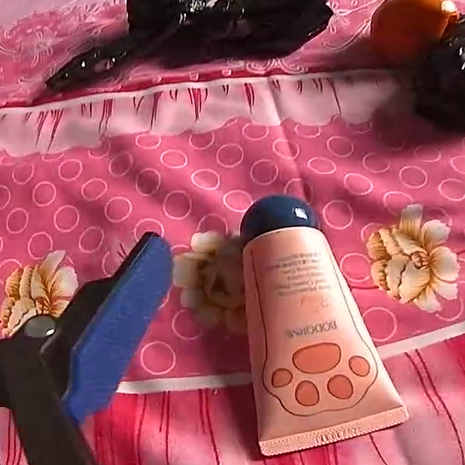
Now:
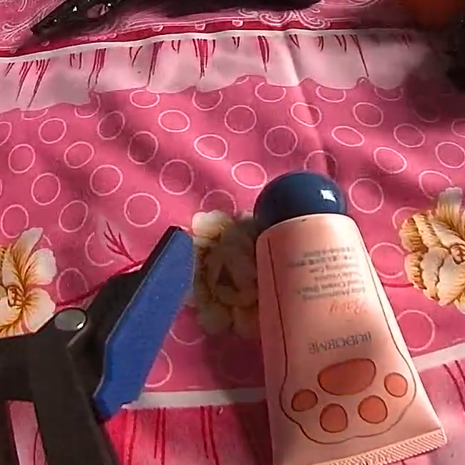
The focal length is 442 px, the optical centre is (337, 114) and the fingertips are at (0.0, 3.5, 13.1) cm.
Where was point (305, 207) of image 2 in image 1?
[280, 222]
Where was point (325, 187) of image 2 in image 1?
[298, 206]
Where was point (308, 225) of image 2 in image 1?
[282, 236]
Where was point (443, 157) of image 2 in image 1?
[406, 179]
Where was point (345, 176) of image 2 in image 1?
[320, 199]
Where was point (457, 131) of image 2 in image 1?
[420, 156]
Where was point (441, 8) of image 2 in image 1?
[405, 49]
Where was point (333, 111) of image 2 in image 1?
[309, 145]
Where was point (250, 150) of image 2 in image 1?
[239, 181]
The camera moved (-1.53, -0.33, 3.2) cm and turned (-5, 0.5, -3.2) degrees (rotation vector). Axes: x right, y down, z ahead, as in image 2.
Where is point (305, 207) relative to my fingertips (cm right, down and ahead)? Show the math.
In image 1: (280, 222)
Lens distortion: small
With the camera's turn undone = (280, 222) rotated by (5, -0.5, 3.2) degrees = (272, 179)
Disparity in x = 272 − 305 = -33 px
Pixels from centre = 272 − 337 = -65 px
Depth = (focal length × move right − pixels from centre × move ahead) ÷ disparity = (442 × (-1.53) − (-65) × 3.2) ÷ (-33) = (-676.26 − (-208)) ÷ (-33) = -468.26 ÷ (-33) = 14.2 cm
Right of the camera = (x − centre x) × depth ÷ focal length = (305 − 337) × 14.2 ÷ 442 = -1.0 cm
Down from the camera = (y − centre y) × depth ÷ focal length = (207 − 114) × 14.2 ÷ 442 = 3.0 cm
Offset = (right, down, depth) − fingertips = (-1.0, 3.0, 14.2) − (0.0, 3.5, 13.1) = (-1.0, -0.5, 1.1) cm
If I closed now, would that point be between the fingertips? maybe
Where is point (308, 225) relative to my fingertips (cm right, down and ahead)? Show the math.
In image 1: (282, 236)
Lens distortion: small
With the camera's turn undone = (282, 236) rotated by (5, -0.5, 3.2) degrees = (274, 192)
Disparity in x = 274 − 308 = -34 px
Pixels from centre = 274 − 337 = -63 px
Depth = (focal length × move right − pixels from centre × move ahead) ÷ disparity = (442 × (-1.53) − (-63) × 3.2) ÷ (-34) = (-676.26 − (-201.6)) ÷ (-34) = -474.66 ÷ (-34) = 14.0 cm
Right of the camera = (x − centre x) × depth ÷ focal length = (308 − 337) × 14.0 ÷ 442 = -0.9 cm
Down from the camera = (y − centre y) × depth ÷ focal length = (225 − 114) × 14.0 ÷ 442 = 3.5 cm
Offset = (right, down, depth) − fingertips = (-0.9, 3.5, 14.0) − (0.0, 3.5, 13.1) = (-0.9, 0.0, 0.9) cm
If I closed now, would that point be between the fingertips? maybe
